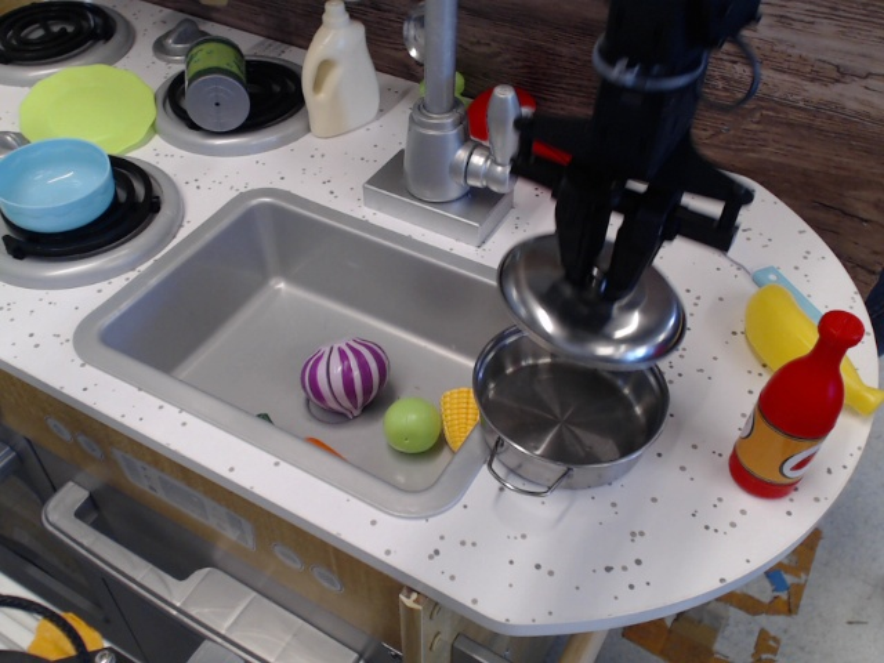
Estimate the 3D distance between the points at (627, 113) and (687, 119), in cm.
4.0
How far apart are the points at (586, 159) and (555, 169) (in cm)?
2.6
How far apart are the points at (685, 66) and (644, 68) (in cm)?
1.6
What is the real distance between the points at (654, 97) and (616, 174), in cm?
4.1
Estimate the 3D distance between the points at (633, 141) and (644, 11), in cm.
5.1
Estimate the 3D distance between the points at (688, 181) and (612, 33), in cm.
6.7
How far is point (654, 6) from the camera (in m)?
0.284
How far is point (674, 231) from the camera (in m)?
0.347
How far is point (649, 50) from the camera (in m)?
0.294
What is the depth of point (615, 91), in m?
0.314
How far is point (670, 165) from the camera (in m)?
0.339
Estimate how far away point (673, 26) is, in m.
0.284
